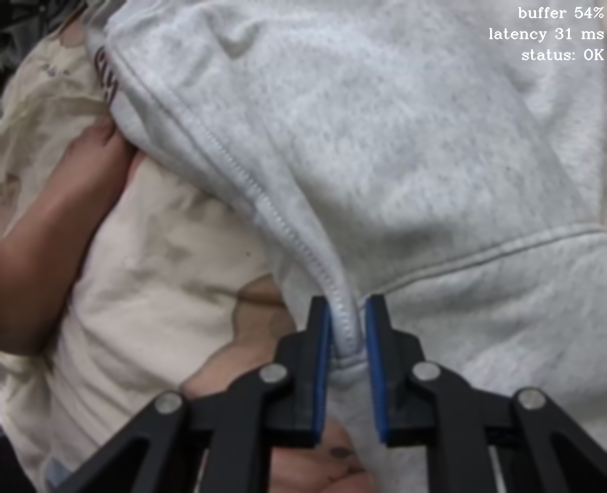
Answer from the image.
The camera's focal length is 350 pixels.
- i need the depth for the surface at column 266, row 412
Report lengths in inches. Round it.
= 3
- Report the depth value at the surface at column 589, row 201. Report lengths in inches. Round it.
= 6
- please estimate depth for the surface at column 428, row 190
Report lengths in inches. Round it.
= 5
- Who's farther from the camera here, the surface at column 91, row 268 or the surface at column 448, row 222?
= surface at column 91, row 268
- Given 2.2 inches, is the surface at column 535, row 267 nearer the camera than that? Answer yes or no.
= no
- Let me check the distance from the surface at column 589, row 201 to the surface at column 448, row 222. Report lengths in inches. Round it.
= 5
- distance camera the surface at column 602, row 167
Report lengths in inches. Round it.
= 6
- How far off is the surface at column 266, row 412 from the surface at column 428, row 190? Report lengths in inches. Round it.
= 4
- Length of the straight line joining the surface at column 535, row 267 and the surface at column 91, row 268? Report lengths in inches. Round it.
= 11
